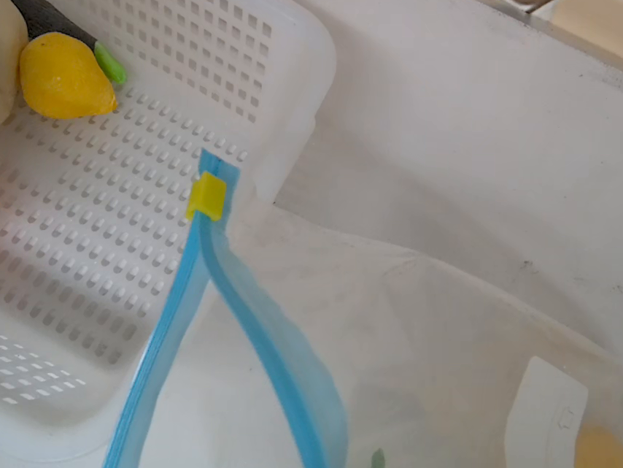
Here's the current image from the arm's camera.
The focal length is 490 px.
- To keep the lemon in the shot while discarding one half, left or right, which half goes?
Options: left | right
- right
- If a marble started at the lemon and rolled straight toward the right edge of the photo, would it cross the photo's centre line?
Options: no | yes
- yes
